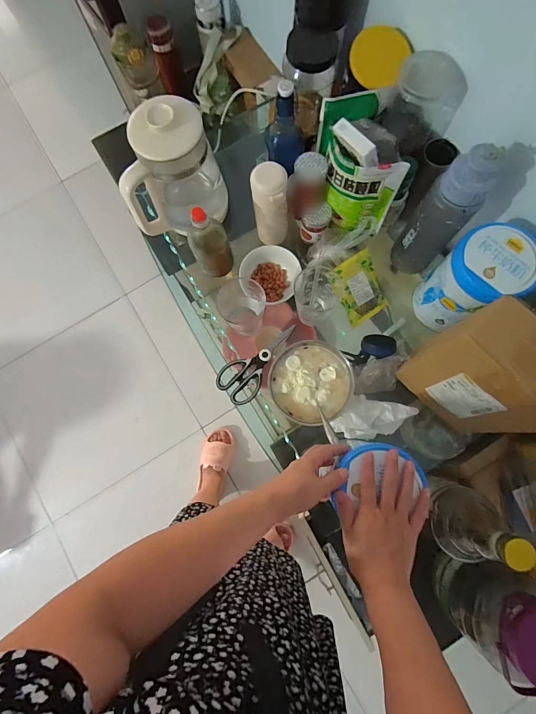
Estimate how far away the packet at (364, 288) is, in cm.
67.4
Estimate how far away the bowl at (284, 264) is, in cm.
69.2
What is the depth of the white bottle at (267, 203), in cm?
65.3
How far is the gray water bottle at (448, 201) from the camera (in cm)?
58.6
